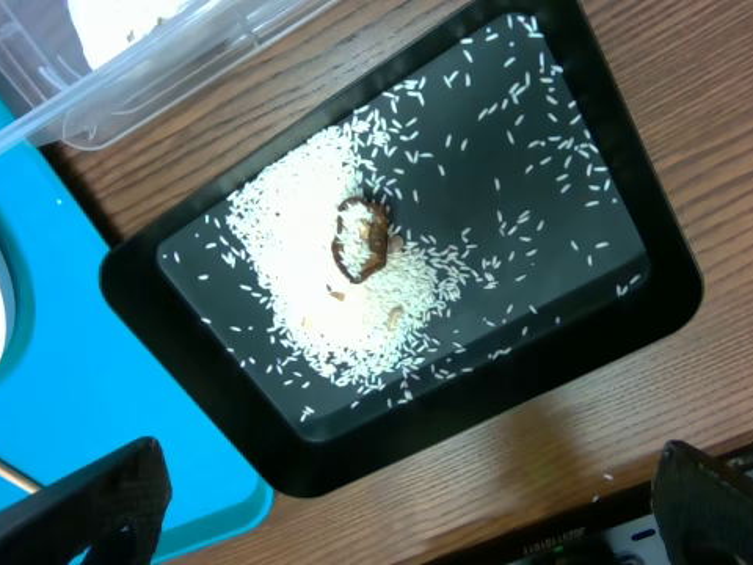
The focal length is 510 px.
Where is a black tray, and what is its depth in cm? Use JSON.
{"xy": [592, 324], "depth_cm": 29.6}
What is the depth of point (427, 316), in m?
0.30
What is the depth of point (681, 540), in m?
0.09
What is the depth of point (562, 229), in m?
0.28
